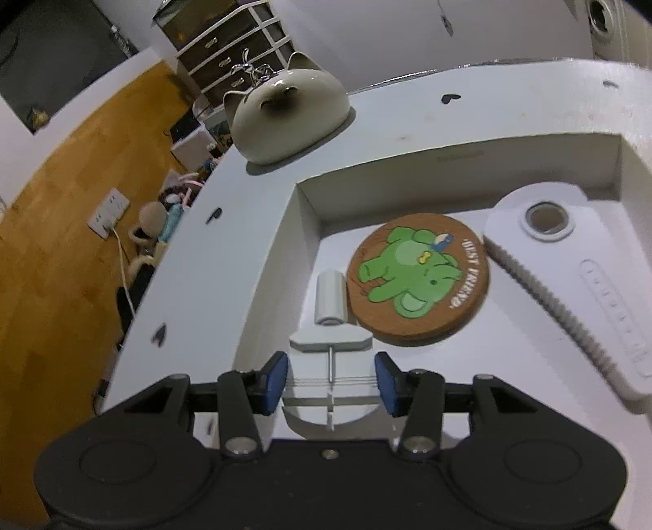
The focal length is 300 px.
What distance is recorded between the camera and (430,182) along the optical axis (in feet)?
0.692

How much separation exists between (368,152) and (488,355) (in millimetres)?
251

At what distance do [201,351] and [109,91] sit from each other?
1161 mm

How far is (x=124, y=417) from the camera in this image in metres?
0.055

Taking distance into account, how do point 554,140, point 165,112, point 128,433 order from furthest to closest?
point 165,112, point 554,140, point 128,433

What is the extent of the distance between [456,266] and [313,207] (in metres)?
0.134

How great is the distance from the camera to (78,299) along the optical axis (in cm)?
68.4

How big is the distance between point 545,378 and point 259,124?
0.393 metres

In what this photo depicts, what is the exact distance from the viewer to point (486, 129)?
0.836ft

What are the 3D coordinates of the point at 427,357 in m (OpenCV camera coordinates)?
(0.055, 0.044, 0.167)

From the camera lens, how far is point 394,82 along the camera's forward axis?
1.325 feet

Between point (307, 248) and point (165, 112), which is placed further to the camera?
point (165, 112)

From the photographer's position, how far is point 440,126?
28.8cm

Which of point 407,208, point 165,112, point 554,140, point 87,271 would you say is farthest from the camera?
point 165,112

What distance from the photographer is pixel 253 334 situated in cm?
18.3

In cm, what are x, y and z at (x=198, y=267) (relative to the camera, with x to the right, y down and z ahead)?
(-16.2, -1.8, 33.9)

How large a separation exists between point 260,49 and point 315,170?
2.484 ft

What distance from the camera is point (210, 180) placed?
19.10 inches

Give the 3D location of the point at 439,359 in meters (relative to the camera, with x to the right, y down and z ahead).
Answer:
(0.061, 0.044, 0.163)

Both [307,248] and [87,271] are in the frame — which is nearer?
[307,248]

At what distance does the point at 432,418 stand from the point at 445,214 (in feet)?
0.608

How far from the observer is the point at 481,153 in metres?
0.181

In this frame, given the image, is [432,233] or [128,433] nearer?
[128,433]
